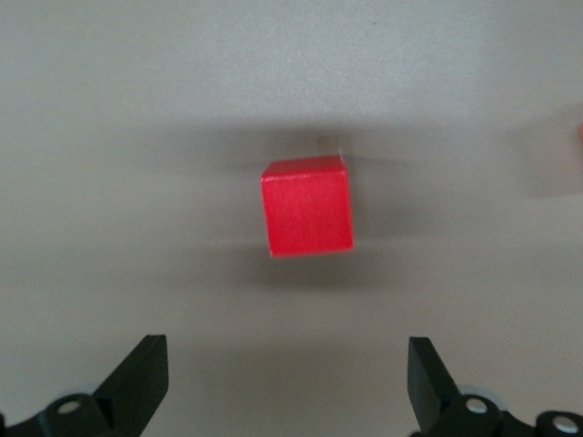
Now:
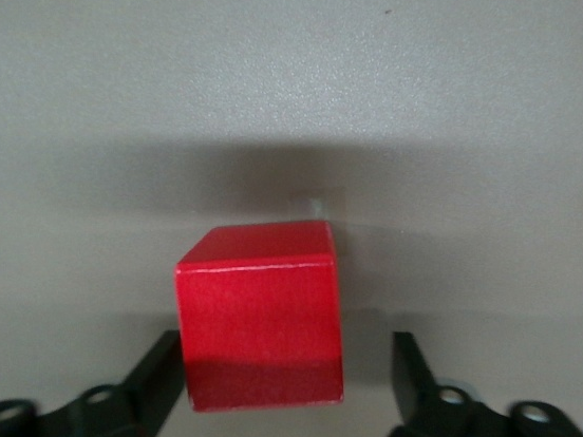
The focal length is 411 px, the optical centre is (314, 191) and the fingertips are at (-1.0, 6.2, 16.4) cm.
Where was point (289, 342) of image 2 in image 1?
[322, 215]
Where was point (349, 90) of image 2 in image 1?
[352, 73]
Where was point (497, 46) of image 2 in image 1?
[443, 41]
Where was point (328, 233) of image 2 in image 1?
[342, 160]
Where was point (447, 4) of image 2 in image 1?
[411, 16]
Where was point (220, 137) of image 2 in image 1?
[274, 106]
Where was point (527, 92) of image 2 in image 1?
[463, 69]
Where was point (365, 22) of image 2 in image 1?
[361, 30]
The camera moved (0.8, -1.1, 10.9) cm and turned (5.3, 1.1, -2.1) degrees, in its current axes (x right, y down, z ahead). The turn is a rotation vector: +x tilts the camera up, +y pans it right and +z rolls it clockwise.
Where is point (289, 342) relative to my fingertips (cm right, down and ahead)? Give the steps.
Match in image 1: (322, 215)
Lens distortion: small
With the camera's turn undone = (322, 215) rotated by (-5.3, -1.1, 2.1) degrees = (313, 254)
Parallax in y = 254 − 342 = -88 px
Pixels from centre = 254 − 191 = 63 px
Depth = (focal length × move down − pixels from centre × move ahead) / parallax = (411 × (-1.1) − 63 × 10.9) / (-88) = (-452.1 − 686.7) / (-88) = -1138.8 / (-88) = 12.9 cm
Right of the camera = (x − centre x) × depth / focal length = (289 − 314) × 12.9 / 411 = -0.8 cm
Down from the camera = (y − centre y) × depth / focal length = (342 − 191) × 12.9 / 411 = 4.7 cm
From the fingertips = (right, down, depth) − fingertips = (-0.8, 4.7, 12.9) − (-1.0, 6.2, 16.4) = (0.2, -1.5, -3.5) cm
Is that point where the fingertips would close? maybe
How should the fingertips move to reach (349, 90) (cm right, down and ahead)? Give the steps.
Match in image 1: (352, 73)
Lens distortion: small, but there's too little parallax to triangulate reliably
Depth ≈ 16.7 cm
Right of the camera = (x − centre x) × depth / focal length = (349 − 314) × 16.7 / 411 = 1.4 cm
Down from the camera = (y − centre y) × depth / focal length = (90 − 191) × 16.7 / 411 = -4.1 cm
From the fingertips = (right, down, depth) − fingertips = (1.4, -4.1, 16.7) − (-1.0, 6.2, 16.4) = (2.4, -10.3, 0.3) cm
Is that point where the fingertips would close? no
